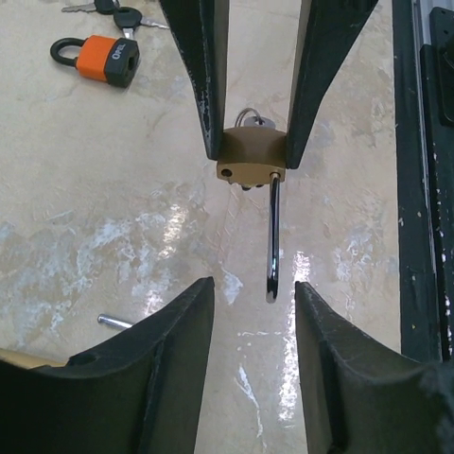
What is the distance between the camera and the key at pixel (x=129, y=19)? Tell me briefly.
About 36.0 cm from the camera.
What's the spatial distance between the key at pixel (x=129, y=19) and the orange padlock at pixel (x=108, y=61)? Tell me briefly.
Best guess: 7.6 cm.
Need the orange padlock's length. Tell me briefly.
Estimated 7.4 cm.
